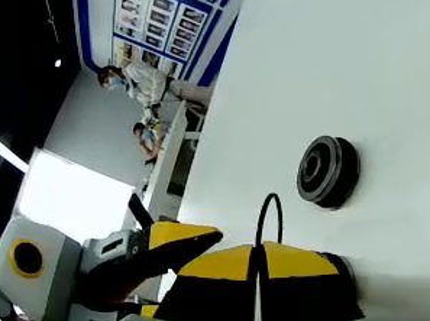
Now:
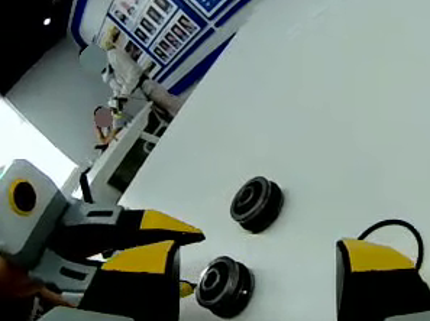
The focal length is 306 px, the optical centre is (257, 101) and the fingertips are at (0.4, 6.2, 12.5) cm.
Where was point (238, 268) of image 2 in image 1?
[329, 259]
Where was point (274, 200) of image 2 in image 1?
[349, 160]
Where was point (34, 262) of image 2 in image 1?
out of view
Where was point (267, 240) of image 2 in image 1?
[353, 214]
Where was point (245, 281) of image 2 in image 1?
[343, 277]
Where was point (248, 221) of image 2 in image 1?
[325, 197]
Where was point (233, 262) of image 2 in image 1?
[320, 253]
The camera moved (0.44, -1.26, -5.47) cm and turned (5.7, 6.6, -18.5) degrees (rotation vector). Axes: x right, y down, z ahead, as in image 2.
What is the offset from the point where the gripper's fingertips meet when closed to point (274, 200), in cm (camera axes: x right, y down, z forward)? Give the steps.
In image 1: (349, 160)
Lens distortion: too large to triangulate
Estimated depth: about 21.7 cm
Right of the camera: about 1.2 cm
Down from the camera: about 7.3 cm
Offset = (right, down, depth) - fingertips = (1.2, 7.3, 21.7) - (0.4, 6.2, 12.5) = (0.8, 1.1, 9.2) cm
Would closing now pinch that exact spot? no
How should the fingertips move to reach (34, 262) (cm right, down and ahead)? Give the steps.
In image 1: out of view, so can't triangulate
Estimated depth: about 15.4 cm
Right of the camera: about -16.2 cm
Down from the camera: about 11.7 cm
Offset = (right, down, depth) - fingertips = (-16.2, 11.7, 15.4) - (0.4, 6.2, 12.5) = (-16.6, 5.5, 2.9) cm
Would closing now pinch that exact spot? no
